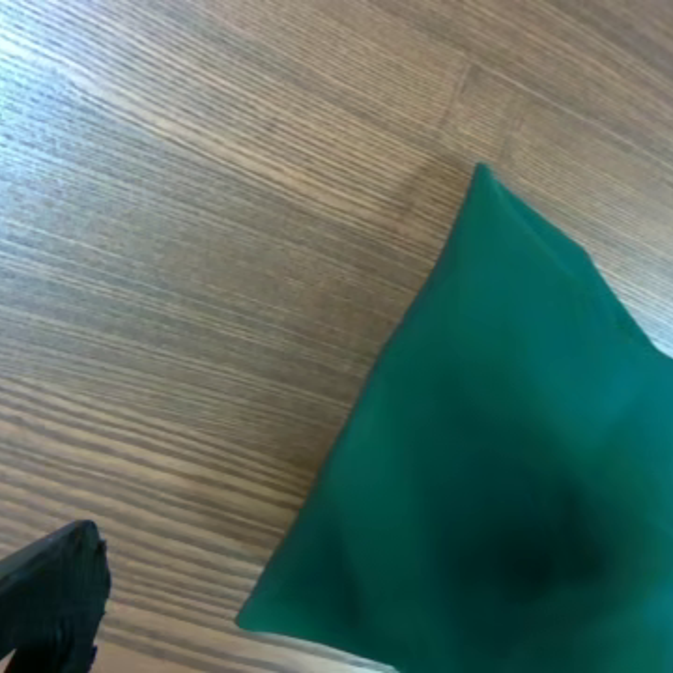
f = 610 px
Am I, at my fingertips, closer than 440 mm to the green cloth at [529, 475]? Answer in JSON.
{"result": true}

